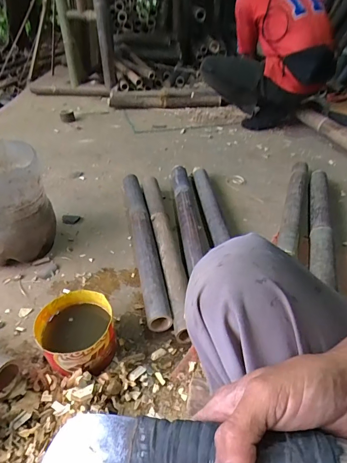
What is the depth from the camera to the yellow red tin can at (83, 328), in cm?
72.2
